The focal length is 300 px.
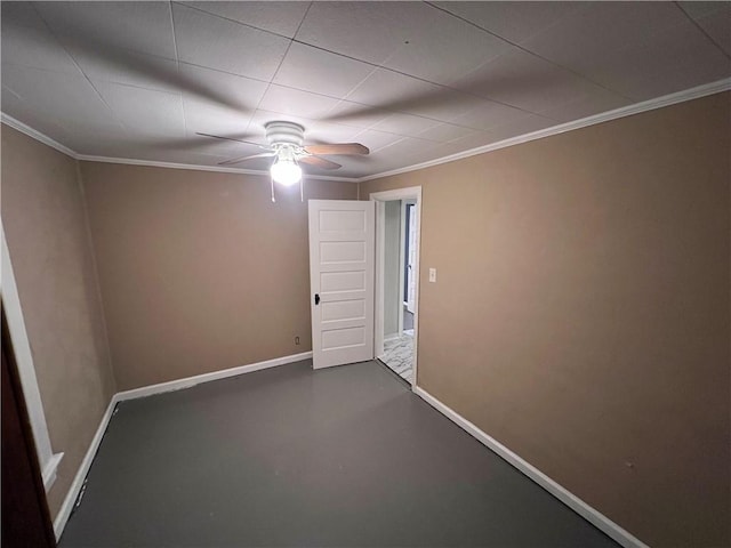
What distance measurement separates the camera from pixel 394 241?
4.50m

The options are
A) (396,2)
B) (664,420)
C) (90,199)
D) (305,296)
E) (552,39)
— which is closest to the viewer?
(396,2)

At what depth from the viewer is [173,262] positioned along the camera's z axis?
3.00m

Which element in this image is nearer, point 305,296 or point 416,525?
point 416,525

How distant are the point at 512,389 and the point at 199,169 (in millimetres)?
3427

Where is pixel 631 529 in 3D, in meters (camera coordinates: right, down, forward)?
(1.45, 1.40, 1.64)

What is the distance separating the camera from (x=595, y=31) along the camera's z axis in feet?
2.94

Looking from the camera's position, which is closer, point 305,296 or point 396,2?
point 396,2

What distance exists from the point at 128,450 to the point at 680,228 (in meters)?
3.76

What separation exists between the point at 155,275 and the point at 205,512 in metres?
2.11

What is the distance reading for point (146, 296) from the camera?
9.64ft

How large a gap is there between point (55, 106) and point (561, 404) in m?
3.30

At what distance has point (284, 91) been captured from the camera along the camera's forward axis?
1327 mm

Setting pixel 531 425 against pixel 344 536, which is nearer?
pixel 344 536

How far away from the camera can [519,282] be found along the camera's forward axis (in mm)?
2102

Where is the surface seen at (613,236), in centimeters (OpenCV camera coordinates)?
(133, -20, 160)

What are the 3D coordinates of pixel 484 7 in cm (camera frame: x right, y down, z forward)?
(32, -71, 81)

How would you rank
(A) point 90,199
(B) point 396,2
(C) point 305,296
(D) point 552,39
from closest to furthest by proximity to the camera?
(B) point 396,2 < (D) point 552,39 < (A) point 90,199 < (C) point 305,296

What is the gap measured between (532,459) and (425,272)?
167 cm

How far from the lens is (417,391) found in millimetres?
3131

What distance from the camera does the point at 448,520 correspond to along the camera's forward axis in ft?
5.88

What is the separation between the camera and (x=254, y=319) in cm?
348

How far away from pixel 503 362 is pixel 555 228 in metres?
1.04
